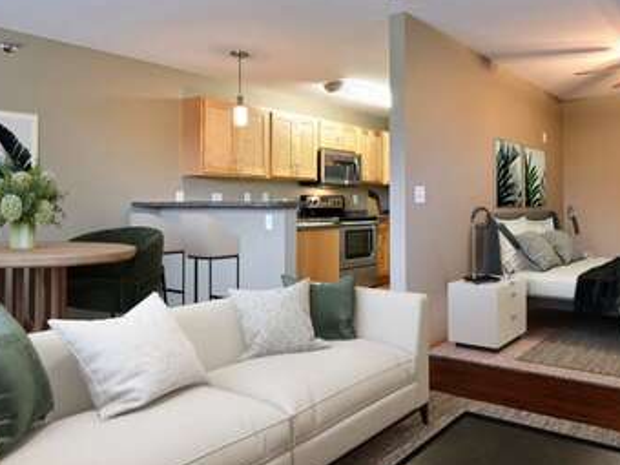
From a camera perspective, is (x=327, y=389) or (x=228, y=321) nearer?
(x=327, y=389)

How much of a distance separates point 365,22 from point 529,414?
9.78 feet

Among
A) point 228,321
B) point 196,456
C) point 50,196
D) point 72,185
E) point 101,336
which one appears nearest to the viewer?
point 196,456

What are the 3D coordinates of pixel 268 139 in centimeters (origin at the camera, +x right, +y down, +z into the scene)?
(-42, -108, 635)

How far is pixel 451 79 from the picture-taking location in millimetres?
4363

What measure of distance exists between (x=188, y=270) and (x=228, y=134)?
1.52m

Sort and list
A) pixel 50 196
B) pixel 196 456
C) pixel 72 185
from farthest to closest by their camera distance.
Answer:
pixel 72 185 > pixel 50 196 > pixel 196 456

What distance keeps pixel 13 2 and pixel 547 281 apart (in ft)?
14.5

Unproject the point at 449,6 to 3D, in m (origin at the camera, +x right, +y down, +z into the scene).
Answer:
(0.99, -1.61, 3.63)

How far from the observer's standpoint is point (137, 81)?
5.50 metres

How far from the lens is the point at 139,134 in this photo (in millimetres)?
5517

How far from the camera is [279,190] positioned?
6923 mm

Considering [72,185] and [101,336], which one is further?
[72,185]

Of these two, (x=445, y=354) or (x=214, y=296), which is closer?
(x=445, y=354)

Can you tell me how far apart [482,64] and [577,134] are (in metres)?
2.70

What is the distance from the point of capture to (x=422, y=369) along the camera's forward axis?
2.77 meters

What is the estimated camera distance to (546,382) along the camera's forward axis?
333 centimetres

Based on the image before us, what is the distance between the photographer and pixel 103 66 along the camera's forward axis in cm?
525

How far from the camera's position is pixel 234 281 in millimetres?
5068

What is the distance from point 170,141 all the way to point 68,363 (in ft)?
12.7

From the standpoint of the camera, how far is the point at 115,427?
1.94m

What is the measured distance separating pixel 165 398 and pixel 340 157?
533cm

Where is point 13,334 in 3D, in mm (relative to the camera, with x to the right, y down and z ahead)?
(-932, 323, 2034)
